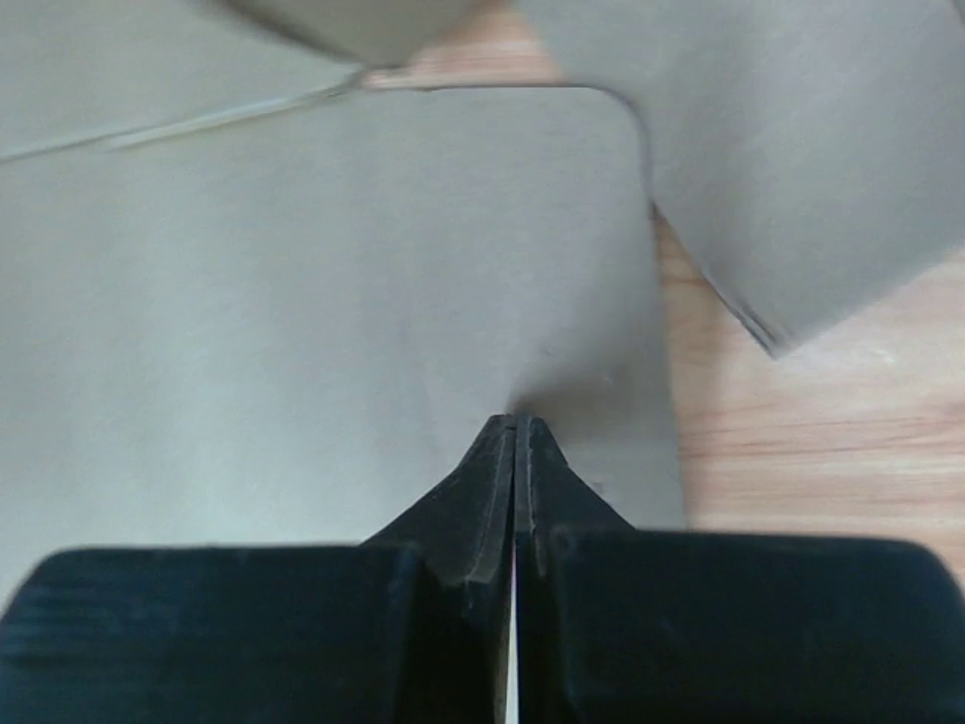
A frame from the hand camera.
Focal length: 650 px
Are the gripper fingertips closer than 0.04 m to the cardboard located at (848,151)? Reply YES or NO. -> NO
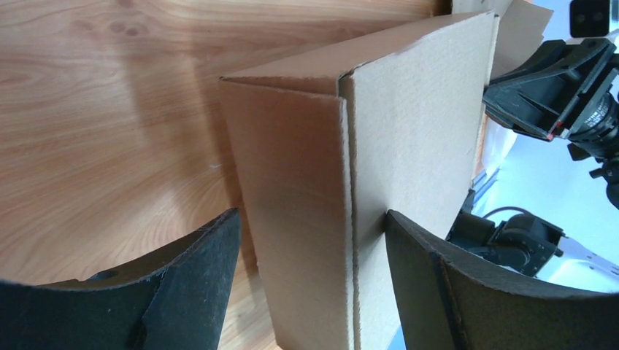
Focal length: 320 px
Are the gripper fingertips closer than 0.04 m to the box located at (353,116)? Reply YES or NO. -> NO
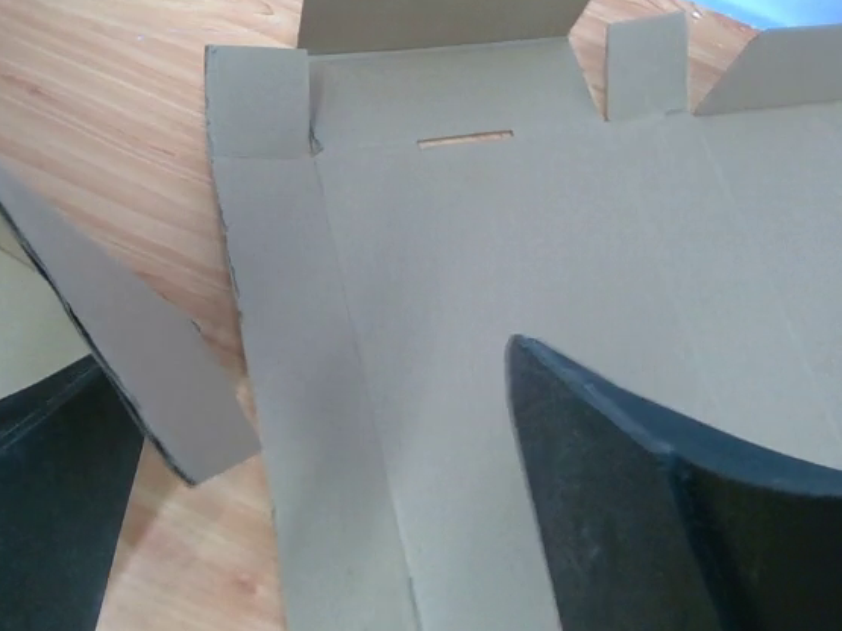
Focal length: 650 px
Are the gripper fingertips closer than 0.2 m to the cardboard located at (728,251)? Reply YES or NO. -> NO
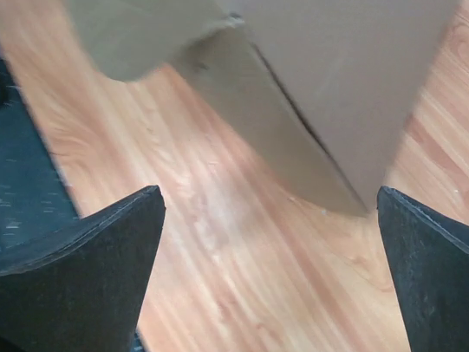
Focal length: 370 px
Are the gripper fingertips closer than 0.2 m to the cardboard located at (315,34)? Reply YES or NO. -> YES
